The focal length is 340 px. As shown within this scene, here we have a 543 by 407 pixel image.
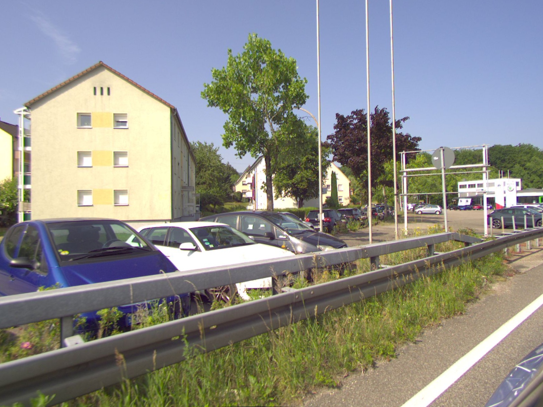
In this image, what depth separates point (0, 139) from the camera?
45868mm

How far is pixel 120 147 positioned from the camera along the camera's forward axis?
23.0 m

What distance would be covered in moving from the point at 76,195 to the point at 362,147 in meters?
20.7

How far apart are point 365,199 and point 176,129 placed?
16845 millimetres

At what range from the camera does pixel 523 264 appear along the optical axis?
862cm

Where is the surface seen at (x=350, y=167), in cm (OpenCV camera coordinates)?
(671, -296, 2896)

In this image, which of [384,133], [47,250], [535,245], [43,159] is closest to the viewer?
[47,250]

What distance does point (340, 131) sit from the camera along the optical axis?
28463 millimetres

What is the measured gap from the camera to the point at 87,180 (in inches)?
890

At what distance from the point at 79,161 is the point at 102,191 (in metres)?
2.56

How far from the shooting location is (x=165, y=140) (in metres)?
23.5

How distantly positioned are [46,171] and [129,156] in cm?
553

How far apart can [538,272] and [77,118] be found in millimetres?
25479

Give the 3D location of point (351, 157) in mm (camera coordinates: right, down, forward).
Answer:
(6190, -3460, 26405)

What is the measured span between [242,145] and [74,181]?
54.2 ft

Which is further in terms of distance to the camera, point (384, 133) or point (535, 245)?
point (384, 133)

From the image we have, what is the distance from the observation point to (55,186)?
22239 mm

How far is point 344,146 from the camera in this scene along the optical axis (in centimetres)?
2861

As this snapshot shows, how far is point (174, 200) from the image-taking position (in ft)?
84.4

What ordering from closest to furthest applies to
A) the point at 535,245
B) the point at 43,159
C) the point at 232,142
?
the point at 232,142
the point at 535,245
the point at 43,159

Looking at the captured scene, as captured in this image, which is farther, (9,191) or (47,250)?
(9,191)

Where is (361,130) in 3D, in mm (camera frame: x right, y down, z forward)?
(7765, -6084, 29394)
